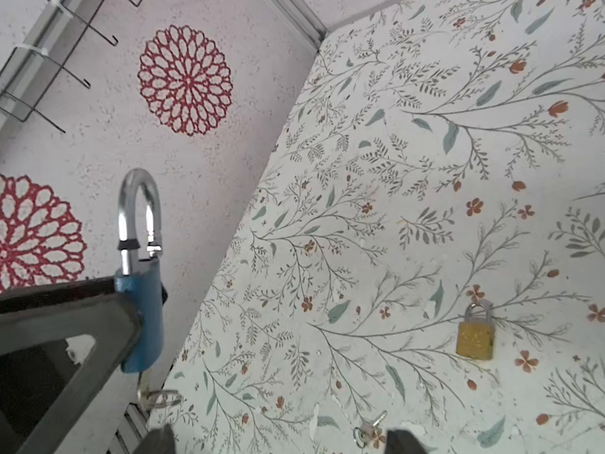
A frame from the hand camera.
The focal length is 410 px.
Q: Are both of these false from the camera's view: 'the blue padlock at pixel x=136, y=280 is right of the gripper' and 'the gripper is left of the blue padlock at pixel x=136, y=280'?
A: Yes
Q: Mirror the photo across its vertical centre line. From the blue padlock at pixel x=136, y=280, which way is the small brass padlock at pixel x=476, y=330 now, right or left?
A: Left
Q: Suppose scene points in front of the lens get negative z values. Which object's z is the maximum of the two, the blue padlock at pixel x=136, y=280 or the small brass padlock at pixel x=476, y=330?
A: The blue padlock
